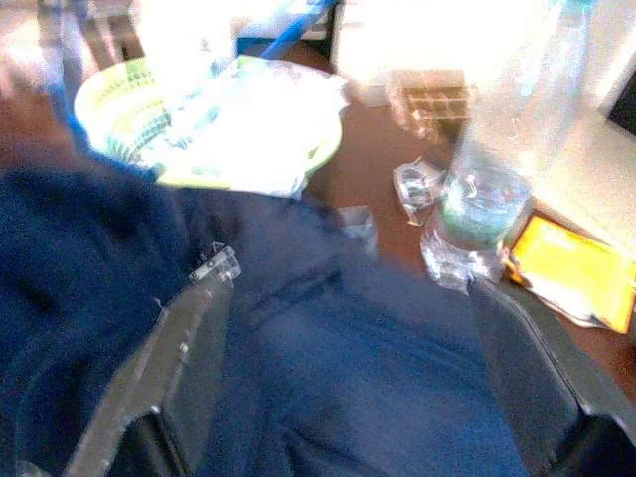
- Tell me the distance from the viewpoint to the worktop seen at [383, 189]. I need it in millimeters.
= 449
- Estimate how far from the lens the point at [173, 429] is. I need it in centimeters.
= 7
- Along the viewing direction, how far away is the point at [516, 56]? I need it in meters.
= 0.26
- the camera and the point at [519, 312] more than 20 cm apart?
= no
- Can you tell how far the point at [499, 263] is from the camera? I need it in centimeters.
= 34
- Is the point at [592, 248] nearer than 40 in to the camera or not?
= yes
